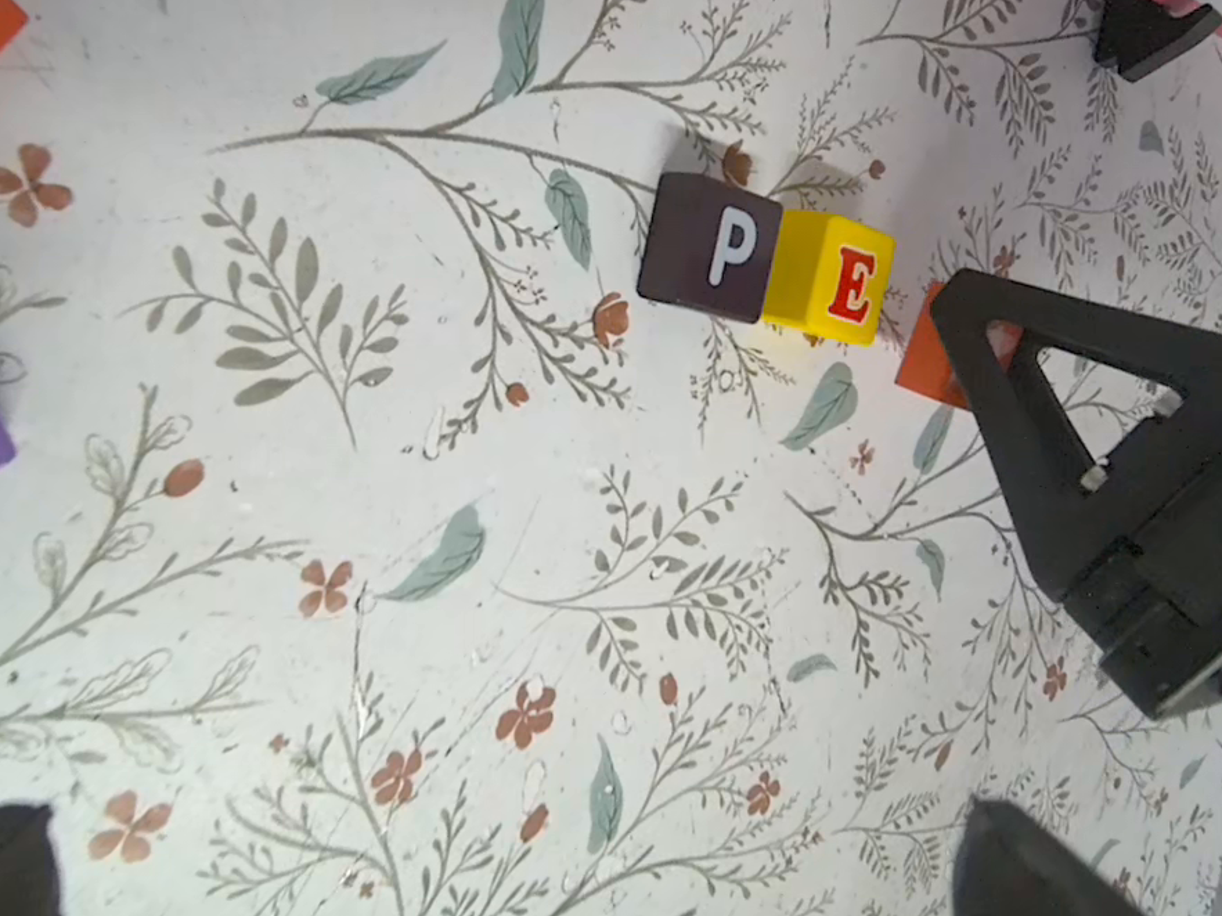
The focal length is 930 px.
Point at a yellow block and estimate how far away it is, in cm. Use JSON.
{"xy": [828, 289], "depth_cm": 24.1}
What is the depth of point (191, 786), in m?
0.19
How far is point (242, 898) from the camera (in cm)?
19.7
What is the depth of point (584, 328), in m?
0.22
